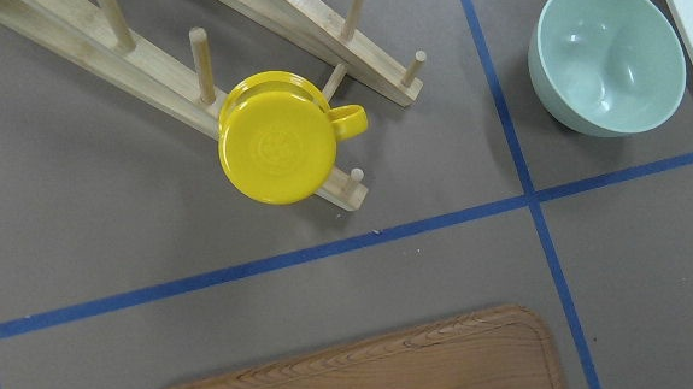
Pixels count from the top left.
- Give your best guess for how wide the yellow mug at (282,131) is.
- 7 cm.
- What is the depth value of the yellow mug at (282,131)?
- 29 cm.
